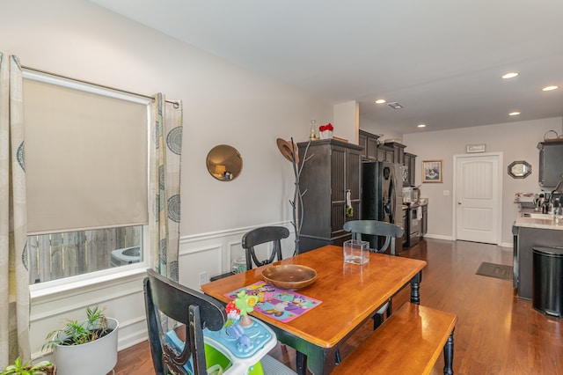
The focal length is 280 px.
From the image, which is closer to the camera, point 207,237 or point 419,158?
point 207,237

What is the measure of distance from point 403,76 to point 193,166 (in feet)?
8.64

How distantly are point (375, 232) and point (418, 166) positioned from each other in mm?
5334

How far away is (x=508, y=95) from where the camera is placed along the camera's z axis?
4023mm

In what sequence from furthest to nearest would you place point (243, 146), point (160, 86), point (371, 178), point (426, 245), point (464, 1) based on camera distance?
point (426, 245) > point (371, 178) > point (243, 146) > point (160, 86) > point (464, 1)

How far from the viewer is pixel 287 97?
372 cm

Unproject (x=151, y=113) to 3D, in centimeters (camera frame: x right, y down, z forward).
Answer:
(-110, -62, 236)

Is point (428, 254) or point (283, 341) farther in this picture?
point (428, 254)

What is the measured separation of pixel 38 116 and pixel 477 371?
11.4 feet

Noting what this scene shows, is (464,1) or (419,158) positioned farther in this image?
(419,158)

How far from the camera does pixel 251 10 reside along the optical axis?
2.09 m

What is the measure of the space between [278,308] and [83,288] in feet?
5.23

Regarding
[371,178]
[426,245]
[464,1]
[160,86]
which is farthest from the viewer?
[426,245]

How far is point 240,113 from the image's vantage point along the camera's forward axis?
3113 mm

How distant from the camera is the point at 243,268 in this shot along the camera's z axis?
9.43 ft

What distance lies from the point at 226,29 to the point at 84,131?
54.5 inches

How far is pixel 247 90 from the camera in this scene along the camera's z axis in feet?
10.5

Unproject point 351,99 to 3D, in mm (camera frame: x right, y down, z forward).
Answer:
(1053, -1331, 4203)

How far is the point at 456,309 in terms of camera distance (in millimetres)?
2996

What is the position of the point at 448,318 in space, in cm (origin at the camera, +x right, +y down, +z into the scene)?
(108, 84, 180)

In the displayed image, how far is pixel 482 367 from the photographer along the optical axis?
6.70ft

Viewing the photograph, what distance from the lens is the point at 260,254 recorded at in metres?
3.35

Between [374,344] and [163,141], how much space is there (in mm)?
2086
